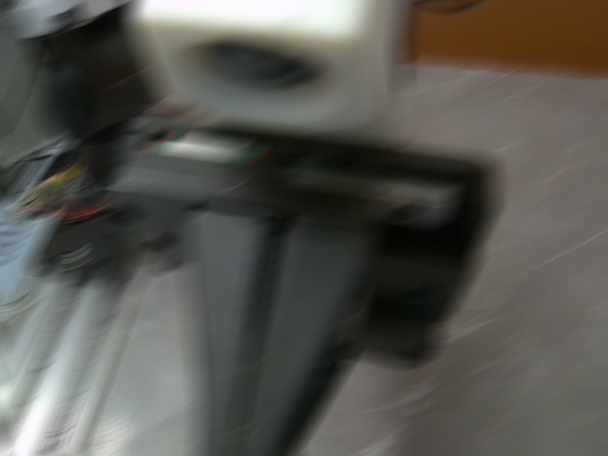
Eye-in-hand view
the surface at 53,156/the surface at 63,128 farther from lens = the surface at 53,156
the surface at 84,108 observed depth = 12.9 in
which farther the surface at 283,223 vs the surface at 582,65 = the surface at 582,65
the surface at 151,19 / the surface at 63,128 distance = 12.3 in
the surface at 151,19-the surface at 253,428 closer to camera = the surface at 151,19
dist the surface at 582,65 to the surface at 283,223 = 26.2 in
